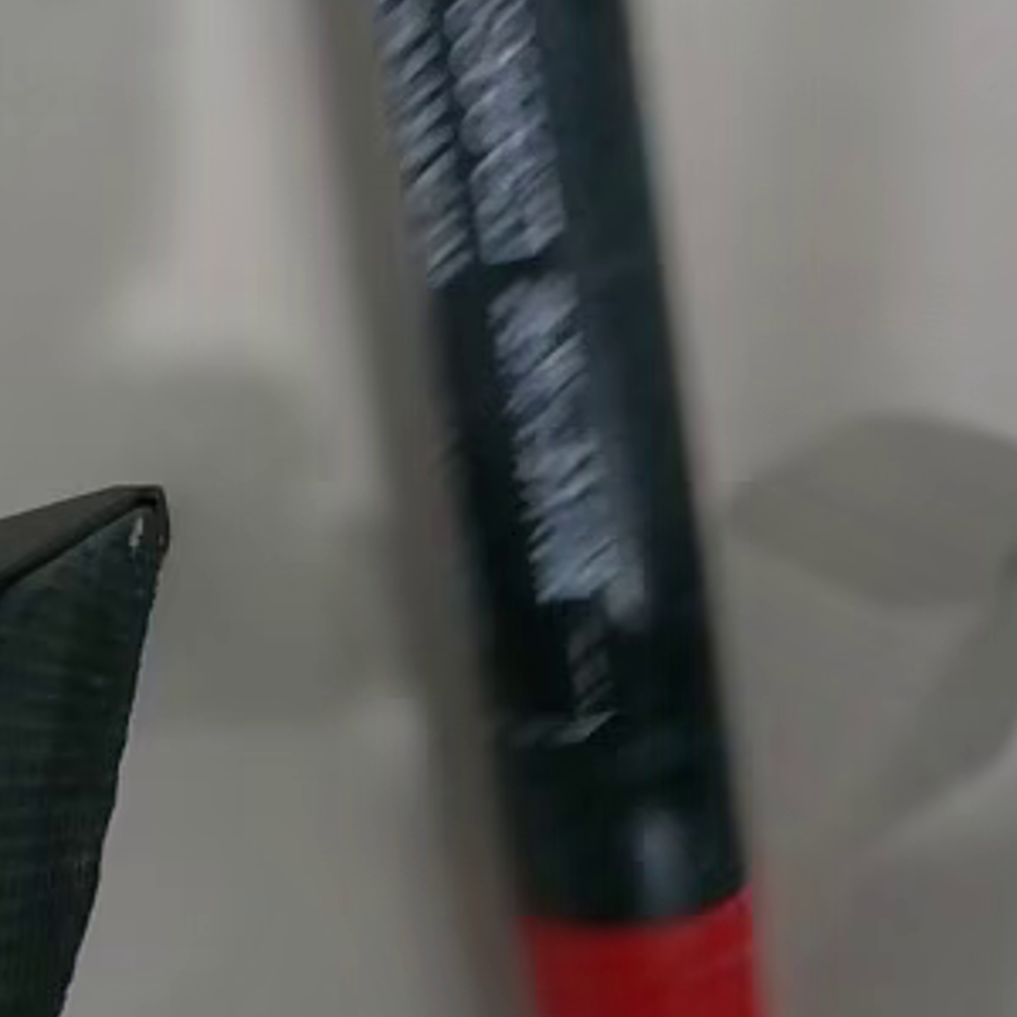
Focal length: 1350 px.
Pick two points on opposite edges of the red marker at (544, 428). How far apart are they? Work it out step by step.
Real size ≈ 1.6 cm
Edges: (451, 442), (679, 410)
Size in pixels = sqrt((679 - 451)^2 + (442 - 410)^2) = 230 px
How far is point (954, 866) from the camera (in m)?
0.11
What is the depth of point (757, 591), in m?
0.11
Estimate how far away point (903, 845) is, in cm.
11.1
